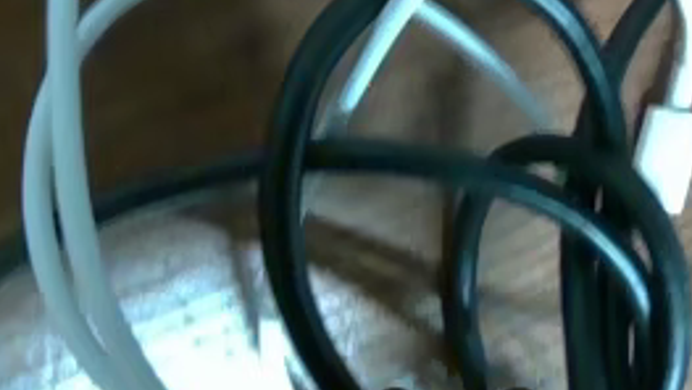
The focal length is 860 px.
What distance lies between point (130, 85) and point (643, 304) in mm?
72

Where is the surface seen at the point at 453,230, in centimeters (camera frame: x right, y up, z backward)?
(1.7, -0.6, -13.6)

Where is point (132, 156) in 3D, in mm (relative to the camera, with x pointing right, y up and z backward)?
(-28, 5, -120)

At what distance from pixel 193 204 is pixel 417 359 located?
4.5cm

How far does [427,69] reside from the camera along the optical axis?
13.0cm

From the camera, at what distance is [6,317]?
12.0 cm

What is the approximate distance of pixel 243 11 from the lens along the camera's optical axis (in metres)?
0.12

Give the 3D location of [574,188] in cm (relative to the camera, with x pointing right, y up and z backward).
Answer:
(3.0, 0.1, -10.8)

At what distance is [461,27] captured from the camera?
0.420 ft

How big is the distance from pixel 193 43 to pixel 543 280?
0.07 metres

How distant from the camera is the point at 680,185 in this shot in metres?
0.15

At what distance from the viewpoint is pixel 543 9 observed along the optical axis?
0.12m

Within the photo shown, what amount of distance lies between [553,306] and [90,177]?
7.9cm

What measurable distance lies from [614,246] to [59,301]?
73 millimetres

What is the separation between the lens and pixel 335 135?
0.374 feet

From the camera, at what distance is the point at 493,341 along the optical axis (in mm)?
145

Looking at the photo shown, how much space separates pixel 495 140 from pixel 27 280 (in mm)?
70

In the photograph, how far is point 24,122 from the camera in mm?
115
